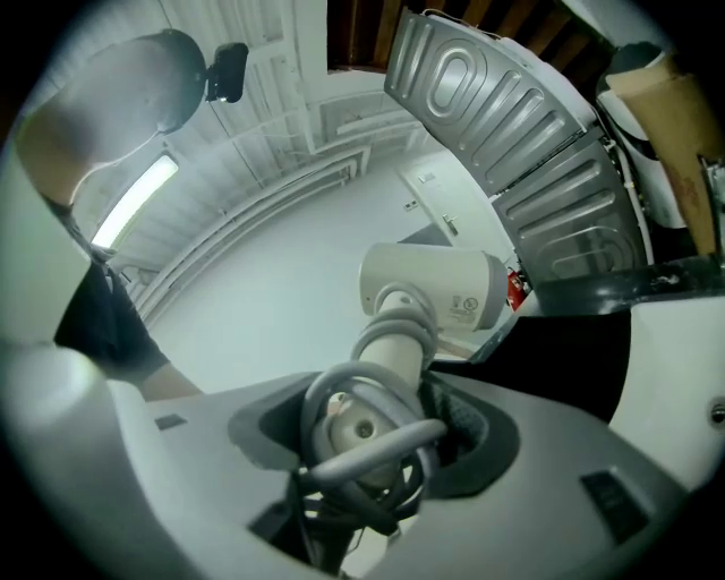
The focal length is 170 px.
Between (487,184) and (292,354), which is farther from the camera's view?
(292,354)

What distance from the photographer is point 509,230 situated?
0.617 m

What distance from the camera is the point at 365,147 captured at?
1704 millimetres

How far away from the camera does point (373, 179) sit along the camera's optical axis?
2.178 meters

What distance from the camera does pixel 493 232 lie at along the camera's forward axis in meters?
2.365

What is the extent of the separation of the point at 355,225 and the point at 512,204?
176.8 cm

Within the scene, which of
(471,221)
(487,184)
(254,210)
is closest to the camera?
(487,184)

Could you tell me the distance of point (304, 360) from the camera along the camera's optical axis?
181.4cm

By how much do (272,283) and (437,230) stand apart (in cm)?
213.5

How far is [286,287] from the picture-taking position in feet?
6.171

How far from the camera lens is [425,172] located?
7.567 ft

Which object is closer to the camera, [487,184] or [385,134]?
[487,184]

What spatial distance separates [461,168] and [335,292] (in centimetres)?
300.7

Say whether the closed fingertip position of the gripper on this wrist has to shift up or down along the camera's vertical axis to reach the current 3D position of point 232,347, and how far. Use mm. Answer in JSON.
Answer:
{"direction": "down", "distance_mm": 678}

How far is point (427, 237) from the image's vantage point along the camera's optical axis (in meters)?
1.976

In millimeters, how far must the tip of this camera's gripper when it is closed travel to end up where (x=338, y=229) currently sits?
2115

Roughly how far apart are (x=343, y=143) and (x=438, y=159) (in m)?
1.732

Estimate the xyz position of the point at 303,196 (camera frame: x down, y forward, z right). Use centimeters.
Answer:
(-113.4, 188.7, -80.7)

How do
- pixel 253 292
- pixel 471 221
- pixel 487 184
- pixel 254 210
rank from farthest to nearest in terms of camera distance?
pixel 471 221, pixel 253 292, pixel 254 210, pixel 487 184

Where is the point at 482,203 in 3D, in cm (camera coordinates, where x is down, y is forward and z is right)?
(-143.3, 239.2, 192.3)

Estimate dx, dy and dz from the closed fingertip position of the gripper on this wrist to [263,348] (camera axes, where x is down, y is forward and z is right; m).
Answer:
(0.662, 1.661, -1.232)

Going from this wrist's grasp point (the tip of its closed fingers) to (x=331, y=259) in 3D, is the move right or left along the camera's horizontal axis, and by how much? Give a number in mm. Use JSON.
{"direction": "left", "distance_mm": 431}

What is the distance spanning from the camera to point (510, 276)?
3.028ft

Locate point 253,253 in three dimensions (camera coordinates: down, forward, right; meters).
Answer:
(-0.435, 1.869, -1.435)

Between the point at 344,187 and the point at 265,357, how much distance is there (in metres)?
2.395

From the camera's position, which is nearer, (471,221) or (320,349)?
(320,349)

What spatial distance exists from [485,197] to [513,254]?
3.610 feet
